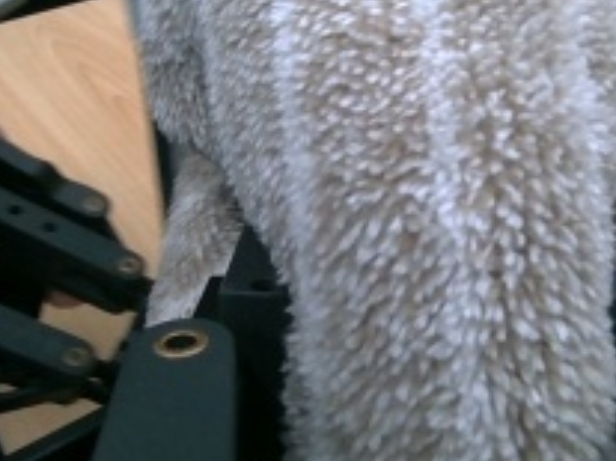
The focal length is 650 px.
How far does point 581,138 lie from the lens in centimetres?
6.8

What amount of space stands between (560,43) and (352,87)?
24 millimetres

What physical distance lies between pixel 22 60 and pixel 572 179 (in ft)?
1.437

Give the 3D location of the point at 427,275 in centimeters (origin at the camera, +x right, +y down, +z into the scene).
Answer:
(1.2, 0.5, 6.6)

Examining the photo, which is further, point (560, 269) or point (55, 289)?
point (55, 289)

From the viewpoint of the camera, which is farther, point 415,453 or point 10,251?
point 10,251

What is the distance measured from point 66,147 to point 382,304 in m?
0.335

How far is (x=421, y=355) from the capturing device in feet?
0.216

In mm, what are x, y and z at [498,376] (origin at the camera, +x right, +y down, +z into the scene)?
(19, 15, 65)

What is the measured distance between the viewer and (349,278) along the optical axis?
69mm

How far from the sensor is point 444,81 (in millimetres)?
69

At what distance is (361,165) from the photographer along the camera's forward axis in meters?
0.069

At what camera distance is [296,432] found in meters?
0.075

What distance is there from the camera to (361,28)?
0.072 meters

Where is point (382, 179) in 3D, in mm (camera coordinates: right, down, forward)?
(8, -5, 68)

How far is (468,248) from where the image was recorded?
66 millimetres

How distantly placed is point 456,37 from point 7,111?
1.240 feet

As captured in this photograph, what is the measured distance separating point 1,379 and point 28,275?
3.8 cm

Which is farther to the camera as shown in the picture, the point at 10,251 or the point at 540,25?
the point at 10,251

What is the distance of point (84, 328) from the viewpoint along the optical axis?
0.276 metres
